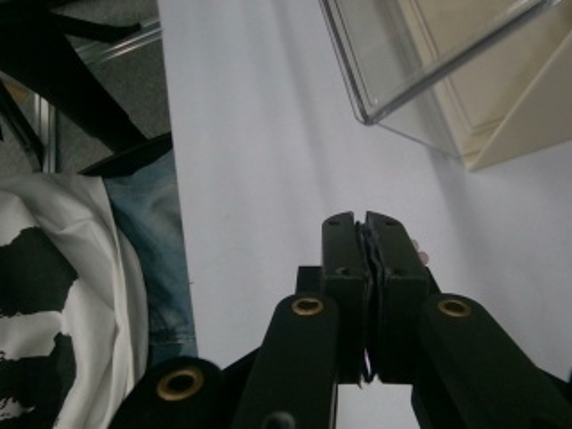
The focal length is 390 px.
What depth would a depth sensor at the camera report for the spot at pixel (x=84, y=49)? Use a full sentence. The spot at pixel (x=84, y=49) sits 50.1 in from the camera.
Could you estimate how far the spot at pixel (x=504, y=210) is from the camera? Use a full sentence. The spot at pixel (x=504, y=210) is at a depth of 7.8 in.
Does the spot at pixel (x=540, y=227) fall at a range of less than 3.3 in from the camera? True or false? False
